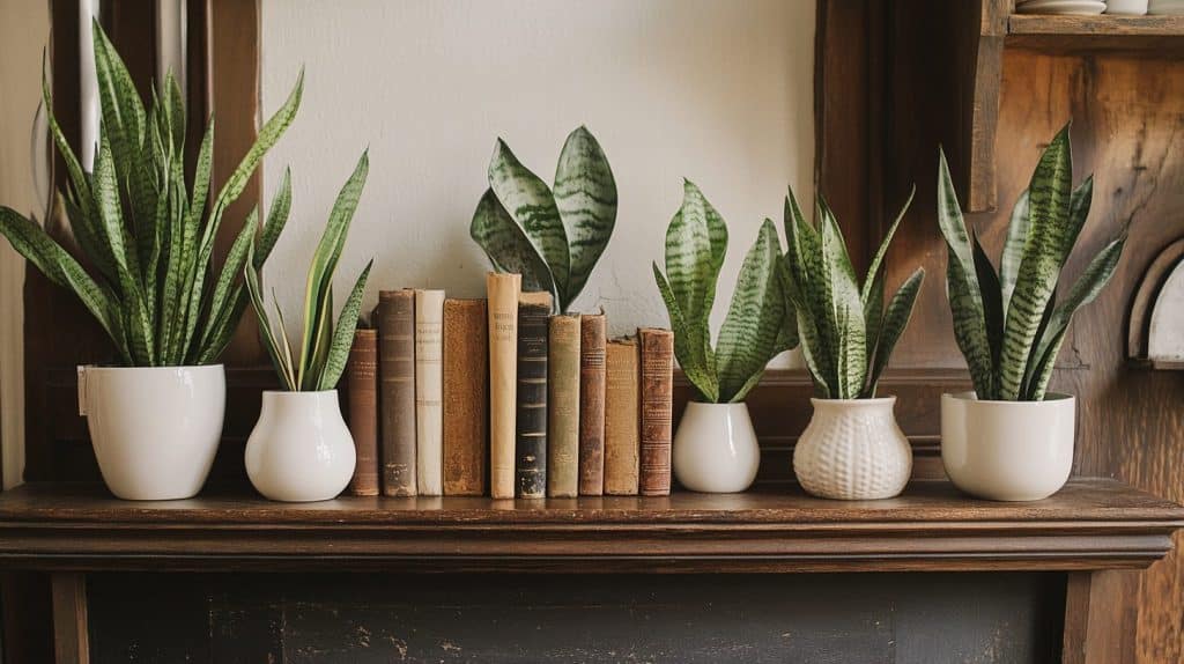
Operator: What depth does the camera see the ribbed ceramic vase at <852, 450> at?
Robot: I'd estimate 1.28 m.
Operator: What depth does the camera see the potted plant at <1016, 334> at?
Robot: I'd estimate 1.26 m.
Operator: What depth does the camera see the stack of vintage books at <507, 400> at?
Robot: I'd estimate 1.29 m.
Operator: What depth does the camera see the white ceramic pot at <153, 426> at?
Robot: I'd estimate 1.25 m.
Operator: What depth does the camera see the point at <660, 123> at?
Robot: I'd estimate 1.44 m.
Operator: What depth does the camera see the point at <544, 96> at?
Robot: I'd estimate 1.43 m.
